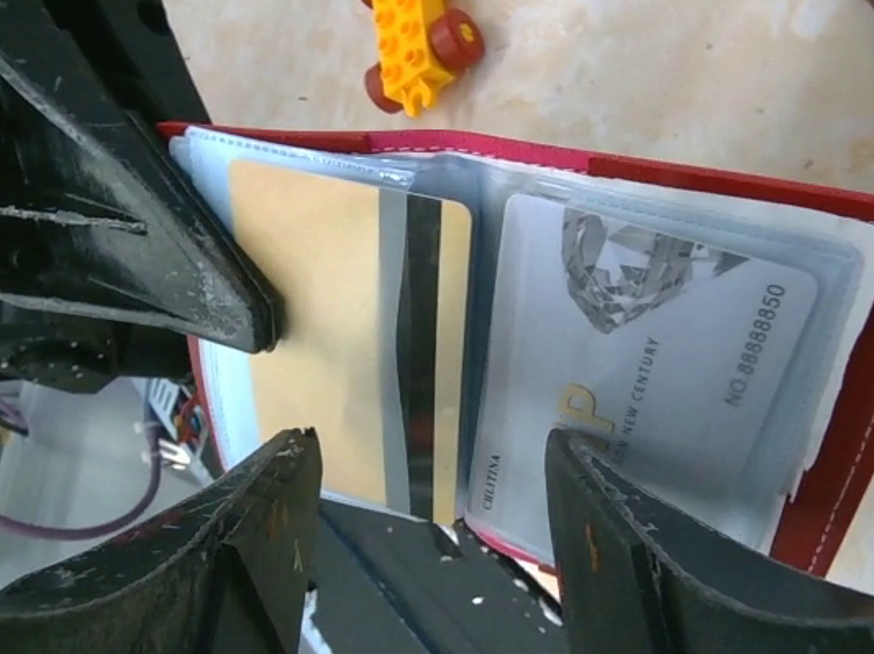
Input: Along the image's horizontal axis, which side of the jaws does the thin card at pixel (646, 323) fall on?
Output: right
Input: Which direction, right or left, gets the sleeved tan-gold card at pixel (356, 248) over to the thin card at pixel (646, 323)?
Output: right
Input: Would a 50 millimeters forward shift leave the gripper's fingertips short of the sleeved tan-gold card at pixel (356, 248)? Yes or no?
Output: no
